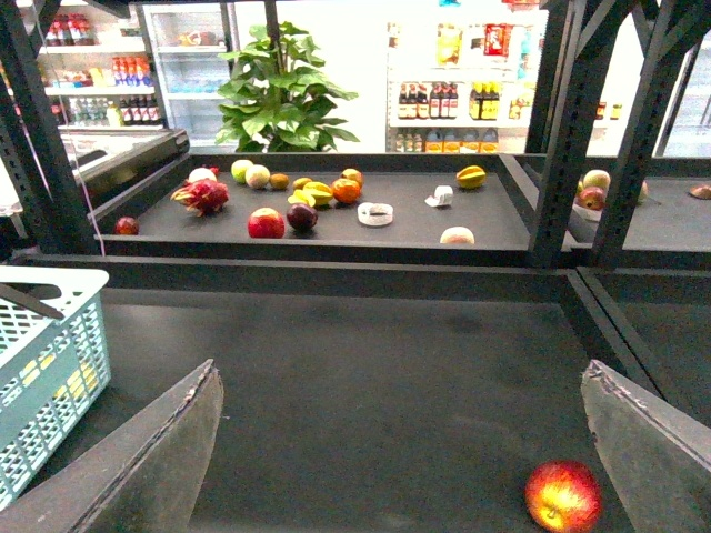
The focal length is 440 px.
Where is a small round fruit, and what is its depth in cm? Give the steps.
Location: (302, 217)
Edges: (287, 217), (317, 217)
Span in pixels = 317 - 287 = 30 px
Real span ≈ 8.0 cm
Distance from the camera = focal length · real span / span in pixels = 440 · 8.0 / 30 = 117.3 cm
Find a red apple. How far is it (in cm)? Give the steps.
Location: (264, 224)
Edges: (248, 223), (283, 223)
Span in pixels = 283 - 248 = 35 px
Real span ≈ 8.8 cm
Distance from the camera = focal length · real span / span in pixels = 440 · 8.8 / 35 = 110.6 cm
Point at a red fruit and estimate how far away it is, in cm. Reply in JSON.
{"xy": [127, 227], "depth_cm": 114.8}
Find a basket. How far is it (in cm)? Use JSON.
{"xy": [56, 372], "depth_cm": 56.8}
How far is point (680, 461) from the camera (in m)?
0.073
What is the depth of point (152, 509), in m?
0.073
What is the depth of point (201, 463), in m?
0.085
